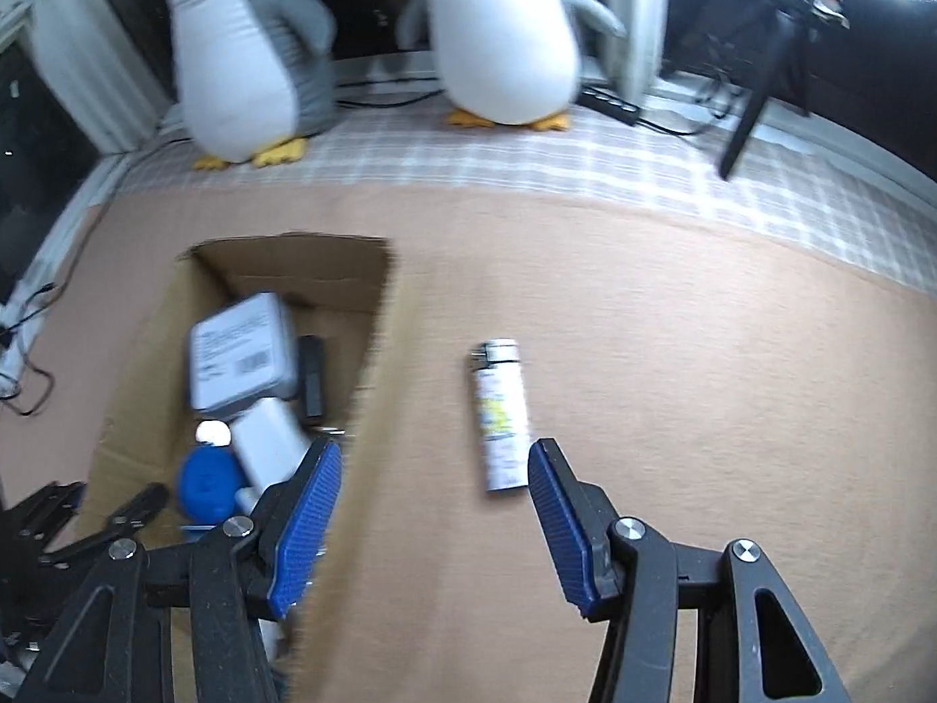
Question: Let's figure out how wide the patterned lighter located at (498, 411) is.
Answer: Approximately 0.026 metres.

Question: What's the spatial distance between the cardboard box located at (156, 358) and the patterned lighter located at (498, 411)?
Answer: Just about 0.218 metres.

